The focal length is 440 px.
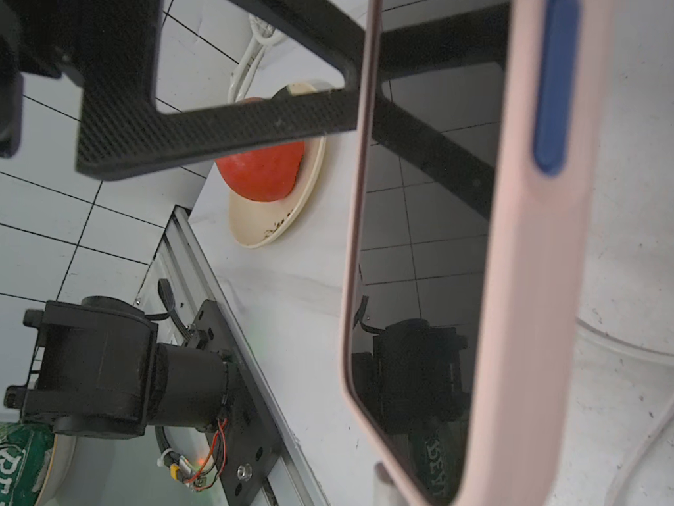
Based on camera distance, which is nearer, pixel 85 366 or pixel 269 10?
pixel 269 10

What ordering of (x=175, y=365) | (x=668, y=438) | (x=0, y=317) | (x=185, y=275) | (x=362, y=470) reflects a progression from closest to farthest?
(x=668, y=438), (x=362, y=470), (x=0, y=317), (x=175, y=365), (x=185, y=275)

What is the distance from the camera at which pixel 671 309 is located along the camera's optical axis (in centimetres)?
16.3

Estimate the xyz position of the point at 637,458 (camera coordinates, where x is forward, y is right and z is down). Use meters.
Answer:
(0.153, 0.118, 0.075)

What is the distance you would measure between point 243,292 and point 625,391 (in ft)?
1.12

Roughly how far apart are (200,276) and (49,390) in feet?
0.81

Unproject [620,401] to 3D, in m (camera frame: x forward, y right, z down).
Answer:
(0.167, 0.120, 0.058)

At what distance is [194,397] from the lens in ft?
1.19

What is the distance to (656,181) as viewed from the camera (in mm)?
183

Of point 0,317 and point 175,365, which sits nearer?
point 0,317

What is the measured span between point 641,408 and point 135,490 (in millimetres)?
519

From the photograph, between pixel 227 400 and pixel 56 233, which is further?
pixel 56 233

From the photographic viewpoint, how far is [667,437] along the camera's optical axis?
5.97 inches

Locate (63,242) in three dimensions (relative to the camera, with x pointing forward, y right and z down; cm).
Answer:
(60.8, -33.9, -0.8)

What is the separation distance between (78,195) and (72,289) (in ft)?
0.40

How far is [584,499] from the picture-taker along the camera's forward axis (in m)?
0.17

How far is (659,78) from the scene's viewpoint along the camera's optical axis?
196 millimetres

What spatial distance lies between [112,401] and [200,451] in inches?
5.39

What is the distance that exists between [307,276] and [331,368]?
8.1cm

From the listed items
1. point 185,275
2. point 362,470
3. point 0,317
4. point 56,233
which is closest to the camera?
point 362,470

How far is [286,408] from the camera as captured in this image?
1.113ft

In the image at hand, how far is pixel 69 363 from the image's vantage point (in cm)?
29.0

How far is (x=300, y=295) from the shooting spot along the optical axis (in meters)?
0.37
